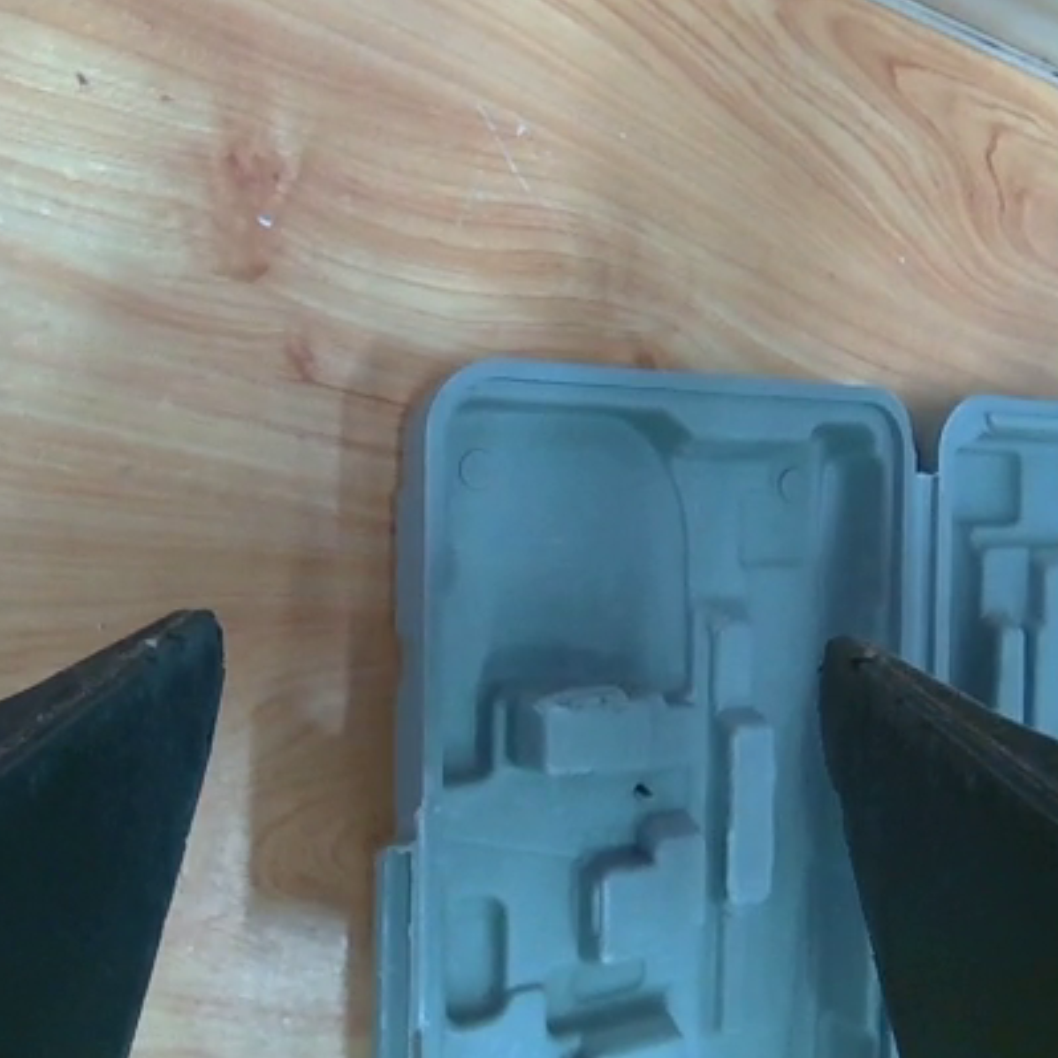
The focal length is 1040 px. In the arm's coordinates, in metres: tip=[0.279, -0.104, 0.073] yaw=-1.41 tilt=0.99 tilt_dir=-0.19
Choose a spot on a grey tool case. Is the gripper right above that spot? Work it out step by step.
Grey tool case: at (624, 947)
Where the gripper would land: (392, 625)
Offset right in the picture ≈ 0.051 m
Offset up in the picture ≈ -0.067 m
Picture right, in the arm's axes = (cos(yaw), sin(yaw)) = (cos(-1.41), sin(-1.41)) = (0.160, -0.987)
Picture up, in the arm's axes = (-sin(yaw), cos(yaw)) = (0.987, 0.160)
Move = offset right × picture right + offset up × picture up = 0.051 × (0.160, -0.987) + (-0.067) × (0.987, 0.160) = (-0.058, -0.061) m
Goal = tip + move = (0.279, -0.104) + (-0.058, -0.061) = (0.221, -0.165) m
Length of the move = √((-0.058)² + (-0.061)²) = 0.084 m
Lined up (within 0.02 m)? 0.084 ≥ 0.02, so no
